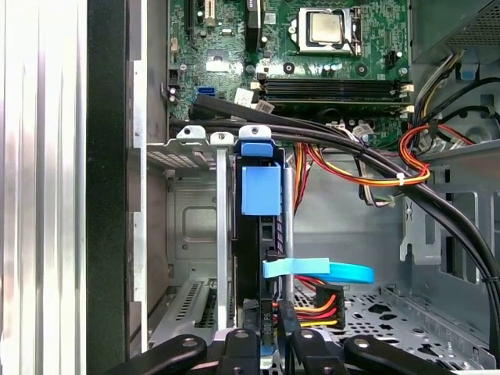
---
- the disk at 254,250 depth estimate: 17.0 cm
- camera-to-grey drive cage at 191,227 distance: 31.5 cm
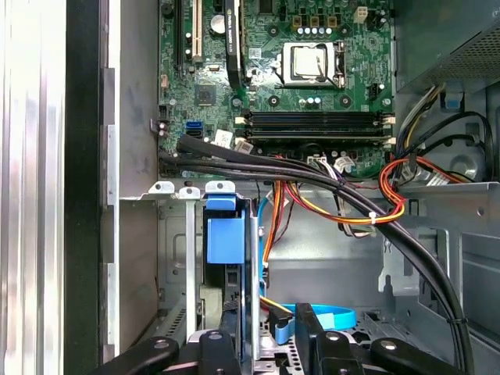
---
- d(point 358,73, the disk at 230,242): 24.6 cm
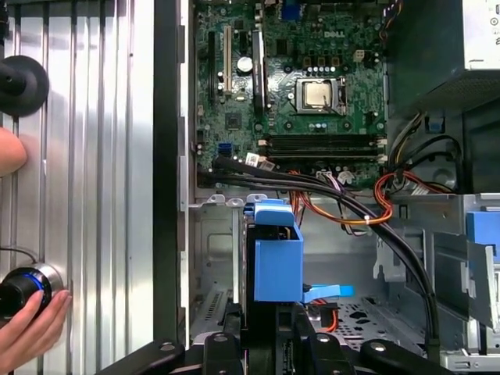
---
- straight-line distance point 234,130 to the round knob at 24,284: 32.1 cm
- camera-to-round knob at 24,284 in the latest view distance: 37.5 cm
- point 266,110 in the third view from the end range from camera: 25.2 cm
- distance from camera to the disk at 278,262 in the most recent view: 12.8 cm
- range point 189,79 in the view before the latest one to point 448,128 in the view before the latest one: 28.3 cm
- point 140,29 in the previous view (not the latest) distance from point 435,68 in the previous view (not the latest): 26.1 cm
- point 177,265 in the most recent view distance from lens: 24.0 cm
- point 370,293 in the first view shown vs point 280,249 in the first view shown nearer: point 280,249 in the first view shown
